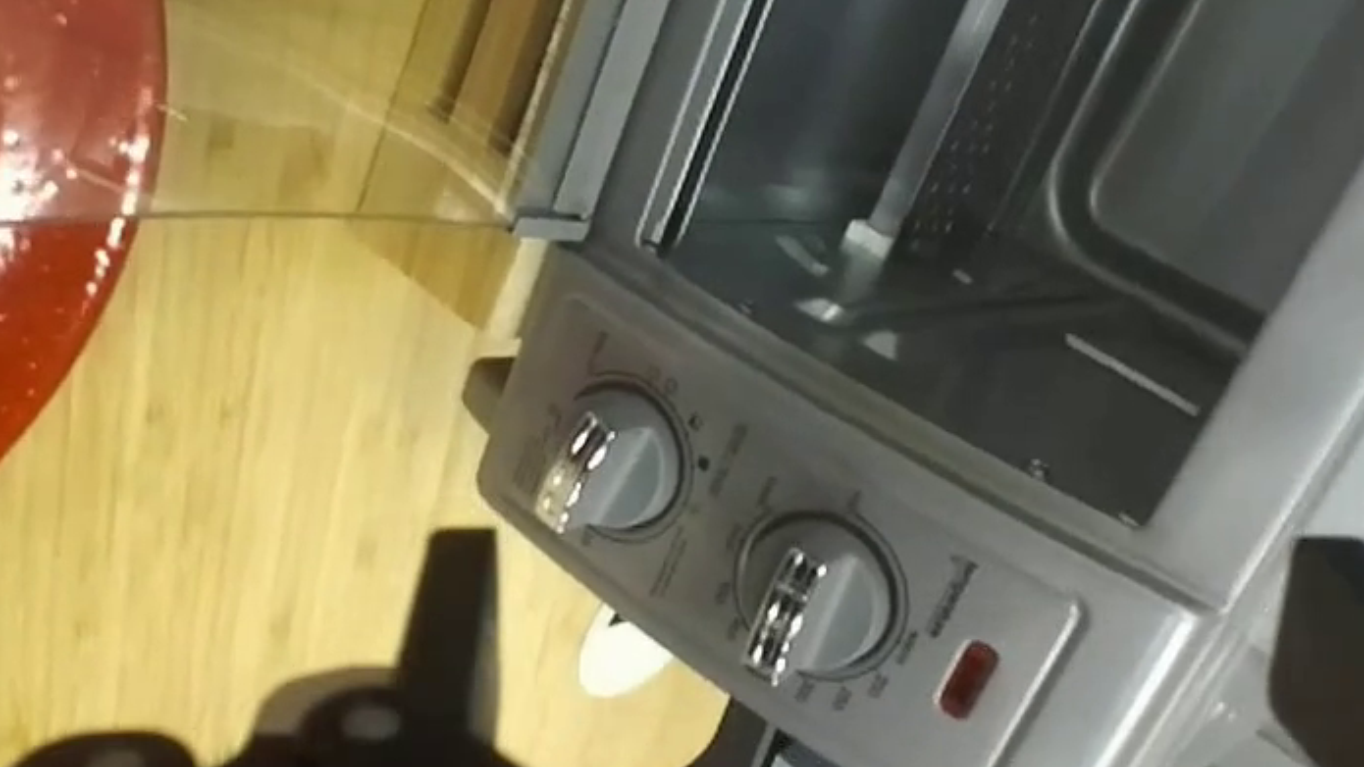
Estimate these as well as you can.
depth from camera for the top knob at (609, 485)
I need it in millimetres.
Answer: 358 mm
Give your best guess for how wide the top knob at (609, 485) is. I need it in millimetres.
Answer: 31 mm
